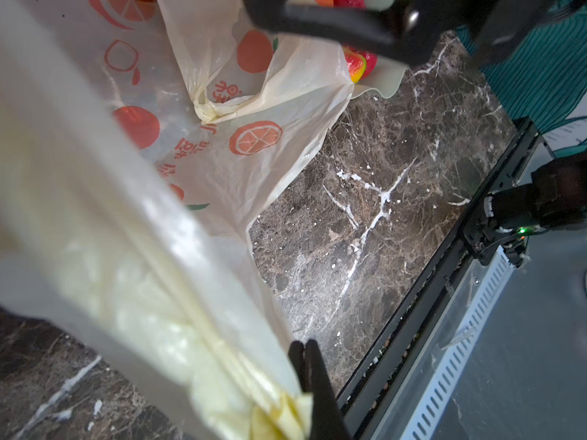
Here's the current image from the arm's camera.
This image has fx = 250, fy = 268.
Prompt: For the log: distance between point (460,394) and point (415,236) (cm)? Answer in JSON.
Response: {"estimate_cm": 20.2}

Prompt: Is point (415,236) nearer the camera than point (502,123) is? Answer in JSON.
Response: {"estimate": true}

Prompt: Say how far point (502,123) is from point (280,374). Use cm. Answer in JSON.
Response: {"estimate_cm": 65.4}

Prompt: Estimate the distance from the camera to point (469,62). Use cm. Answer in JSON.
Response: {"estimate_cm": 49.4}

